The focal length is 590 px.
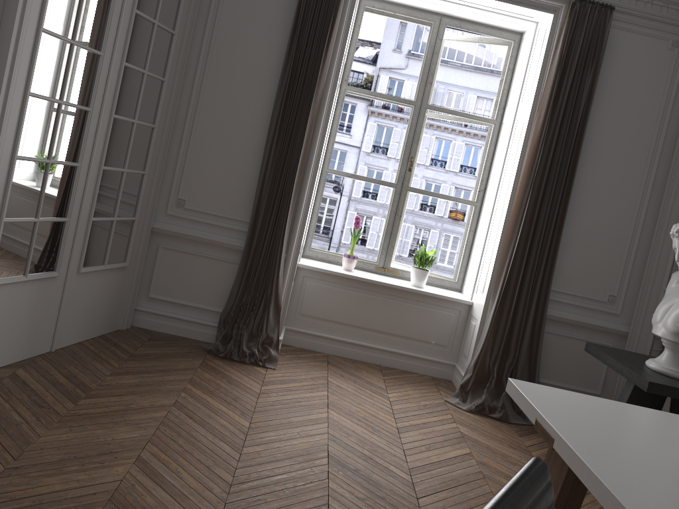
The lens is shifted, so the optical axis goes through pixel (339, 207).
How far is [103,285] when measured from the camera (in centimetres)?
398

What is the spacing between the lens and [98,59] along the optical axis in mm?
3434

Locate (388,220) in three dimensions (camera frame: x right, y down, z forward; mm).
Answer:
(427, 118, 5141)

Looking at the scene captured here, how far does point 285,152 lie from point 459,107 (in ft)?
13.9

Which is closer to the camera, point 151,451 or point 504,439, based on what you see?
point 151,451

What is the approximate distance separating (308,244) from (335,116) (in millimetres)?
1140

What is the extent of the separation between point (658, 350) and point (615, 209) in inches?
42.2

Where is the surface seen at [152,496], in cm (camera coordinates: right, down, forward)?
(-76, 118, 239)

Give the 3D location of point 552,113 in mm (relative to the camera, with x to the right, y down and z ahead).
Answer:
(1591, -701, 4374)

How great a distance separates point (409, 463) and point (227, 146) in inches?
100

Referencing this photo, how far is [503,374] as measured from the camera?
439 cm

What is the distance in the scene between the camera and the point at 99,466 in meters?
2.51

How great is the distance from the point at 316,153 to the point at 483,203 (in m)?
1.65

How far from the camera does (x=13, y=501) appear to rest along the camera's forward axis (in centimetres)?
217

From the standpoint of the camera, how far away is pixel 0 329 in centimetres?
318

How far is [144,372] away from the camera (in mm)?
3628

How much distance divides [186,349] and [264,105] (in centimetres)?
188

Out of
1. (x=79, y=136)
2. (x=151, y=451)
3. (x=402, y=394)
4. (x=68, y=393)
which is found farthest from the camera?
(x=402, y=394)

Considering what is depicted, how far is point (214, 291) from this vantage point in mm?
4471

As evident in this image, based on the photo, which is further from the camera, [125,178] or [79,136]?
[125,178]

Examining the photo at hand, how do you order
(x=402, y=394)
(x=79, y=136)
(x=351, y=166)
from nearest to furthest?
(x=79, y=136) < (x=402, y=394) < (x=351, y=166)

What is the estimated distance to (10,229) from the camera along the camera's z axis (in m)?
3.09

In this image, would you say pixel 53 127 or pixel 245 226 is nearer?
pixel 53 127
